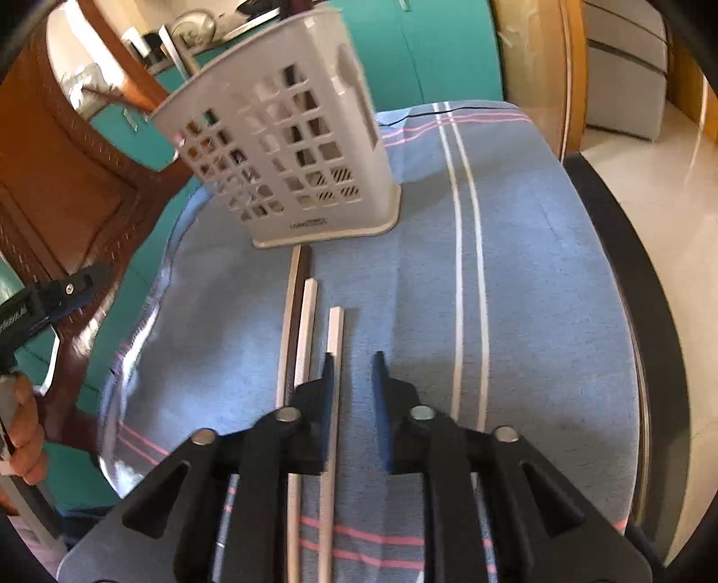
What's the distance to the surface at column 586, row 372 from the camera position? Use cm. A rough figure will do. 9 centimeters
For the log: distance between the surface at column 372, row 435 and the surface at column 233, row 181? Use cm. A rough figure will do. 19 centimeters
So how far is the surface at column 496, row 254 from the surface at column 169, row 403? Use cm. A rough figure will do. 27 centimeters
